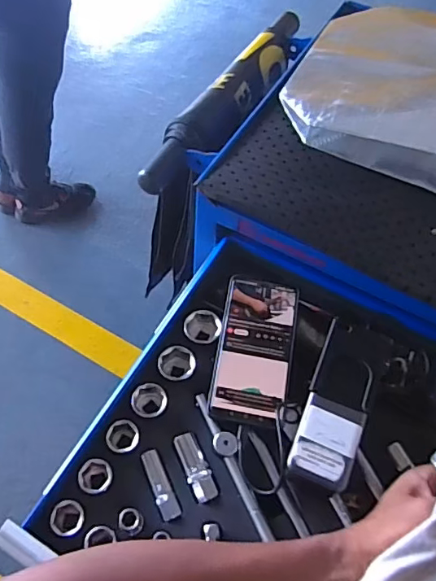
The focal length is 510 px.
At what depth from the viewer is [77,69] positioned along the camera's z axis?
2.241 metres

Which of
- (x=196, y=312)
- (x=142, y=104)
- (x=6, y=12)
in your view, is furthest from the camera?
(x=142, y=104)

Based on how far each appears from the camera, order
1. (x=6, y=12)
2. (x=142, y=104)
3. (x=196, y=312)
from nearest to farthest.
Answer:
1. (x=196, y=312)
2. (x=6, y=12)
3. (x=142, y=104)

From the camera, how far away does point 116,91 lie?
2313 mm

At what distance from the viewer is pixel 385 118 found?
594mm

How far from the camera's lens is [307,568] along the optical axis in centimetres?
41.2

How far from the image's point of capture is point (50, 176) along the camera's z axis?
1.620 m

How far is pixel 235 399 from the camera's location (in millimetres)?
521

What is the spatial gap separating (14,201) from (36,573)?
5.035ft

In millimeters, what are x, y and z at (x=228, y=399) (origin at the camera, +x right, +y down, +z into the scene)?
(10, 111, 522)

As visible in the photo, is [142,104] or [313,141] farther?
[142,104]

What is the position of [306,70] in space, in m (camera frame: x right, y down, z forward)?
(0.115, -0.293, 0.679)

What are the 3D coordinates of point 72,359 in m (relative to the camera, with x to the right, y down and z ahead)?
(-0.435, 0.203, 1.493)

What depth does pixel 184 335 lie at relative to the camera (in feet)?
1.835

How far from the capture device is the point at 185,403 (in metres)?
0.531

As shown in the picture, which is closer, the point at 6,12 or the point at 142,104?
the point at 6,12

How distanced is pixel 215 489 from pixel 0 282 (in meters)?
1.300

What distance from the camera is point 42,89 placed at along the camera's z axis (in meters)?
1.442

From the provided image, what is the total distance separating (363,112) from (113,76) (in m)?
2.005

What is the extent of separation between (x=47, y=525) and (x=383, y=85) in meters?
0.615

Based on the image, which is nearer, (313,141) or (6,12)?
(313,141)

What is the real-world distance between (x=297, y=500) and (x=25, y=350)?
117.8 centimetres

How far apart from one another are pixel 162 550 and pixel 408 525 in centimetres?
19.7
